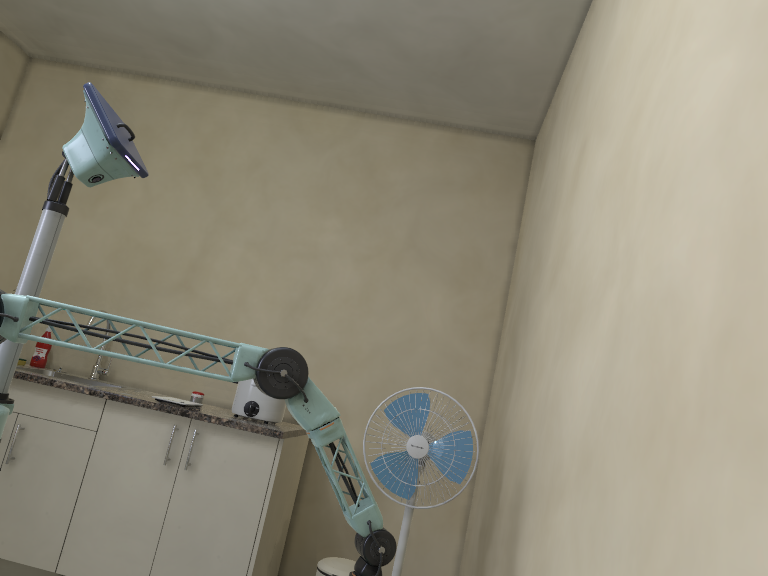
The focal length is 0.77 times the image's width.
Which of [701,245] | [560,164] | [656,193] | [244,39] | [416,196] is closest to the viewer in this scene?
[701,245]

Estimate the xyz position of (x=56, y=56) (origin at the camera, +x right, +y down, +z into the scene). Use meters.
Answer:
(-1.966, -1.390, 3.596)

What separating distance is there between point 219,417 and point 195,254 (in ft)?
3.808

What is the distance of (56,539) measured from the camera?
2507 mm

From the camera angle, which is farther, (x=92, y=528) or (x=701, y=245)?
(x=92, y=528)

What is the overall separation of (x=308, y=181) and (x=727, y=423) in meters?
2.970

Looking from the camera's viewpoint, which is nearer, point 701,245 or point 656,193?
point 701,245

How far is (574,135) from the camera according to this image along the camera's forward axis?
2.015m

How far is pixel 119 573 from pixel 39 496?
48.2cm

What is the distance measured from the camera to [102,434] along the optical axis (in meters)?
2.583

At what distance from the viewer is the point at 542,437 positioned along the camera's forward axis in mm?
1563

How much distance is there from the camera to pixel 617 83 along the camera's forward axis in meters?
1.497

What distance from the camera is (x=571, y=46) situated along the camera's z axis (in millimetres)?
2492

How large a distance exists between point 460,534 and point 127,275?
2.258 meters

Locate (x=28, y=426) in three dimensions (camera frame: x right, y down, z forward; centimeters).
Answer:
(-155.1, 60.4, 261.2)

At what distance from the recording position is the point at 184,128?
11.523 feet

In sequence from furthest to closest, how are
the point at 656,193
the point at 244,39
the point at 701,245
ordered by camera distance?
the point at 244,39 → the point at 656,193 → the point at 701,245

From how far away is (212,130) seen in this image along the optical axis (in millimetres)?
3497

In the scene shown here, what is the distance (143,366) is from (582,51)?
262.2 cm

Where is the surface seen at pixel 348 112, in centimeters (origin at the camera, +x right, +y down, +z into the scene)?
(-20.5, -101.5, 346.2)

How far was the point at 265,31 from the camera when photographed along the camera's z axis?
2.863 metres

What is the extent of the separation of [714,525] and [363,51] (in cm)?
266.1
